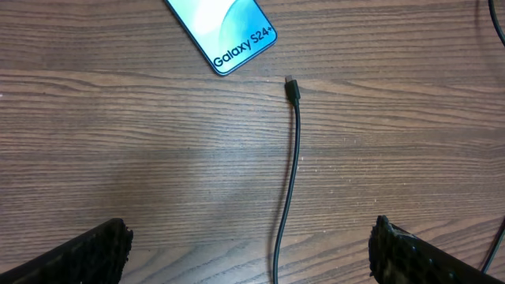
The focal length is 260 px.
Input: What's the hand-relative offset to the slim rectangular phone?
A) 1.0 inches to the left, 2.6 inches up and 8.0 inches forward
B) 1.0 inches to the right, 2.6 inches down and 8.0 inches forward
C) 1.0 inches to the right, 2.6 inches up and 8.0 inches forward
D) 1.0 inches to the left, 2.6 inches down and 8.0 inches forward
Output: A)
